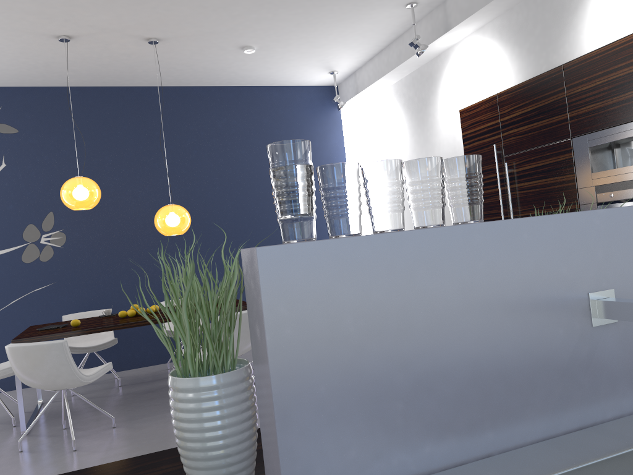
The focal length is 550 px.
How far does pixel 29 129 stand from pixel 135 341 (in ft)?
9.23

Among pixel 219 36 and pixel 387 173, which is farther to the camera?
pixel 219 36

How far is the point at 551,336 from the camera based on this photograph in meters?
0.98

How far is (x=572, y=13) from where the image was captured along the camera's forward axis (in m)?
4.34

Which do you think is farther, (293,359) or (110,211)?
(110,211)

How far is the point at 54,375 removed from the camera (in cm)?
397

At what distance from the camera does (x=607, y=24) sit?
13.3 feet

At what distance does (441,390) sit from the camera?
35.3 inches

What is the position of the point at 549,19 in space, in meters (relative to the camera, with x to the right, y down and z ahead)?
(1.94, -1.81, 4.55)

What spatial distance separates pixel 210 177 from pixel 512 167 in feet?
12.6

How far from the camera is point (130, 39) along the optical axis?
17.9 ft

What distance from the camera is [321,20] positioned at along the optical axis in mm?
5496

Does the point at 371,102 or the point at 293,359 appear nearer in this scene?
the point at 293,359

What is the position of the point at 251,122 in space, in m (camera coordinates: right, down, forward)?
(-0.87, -1.55, 7.40)

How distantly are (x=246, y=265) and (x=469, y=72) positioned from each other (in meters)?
5.30

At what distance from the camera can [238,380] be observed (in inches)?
36.1

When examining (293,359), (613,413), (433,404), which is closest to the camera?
(293,359)

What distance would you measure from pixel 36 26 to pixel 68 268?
2799 mm

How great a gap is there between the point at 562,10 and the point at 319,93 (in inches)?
153

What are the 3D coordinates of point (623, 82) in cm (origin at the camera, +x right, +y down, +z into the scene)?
(219, -111, 391)

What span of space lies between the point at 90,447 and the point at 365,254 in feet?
12.7

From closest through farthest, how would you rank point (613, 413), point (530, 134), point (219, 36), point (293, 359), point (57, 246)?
point (293, 359) → point (613, 413) → point (530, 134) → point (219, 36) → point (57, 246)

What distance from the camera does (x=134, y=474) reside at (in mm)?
1158
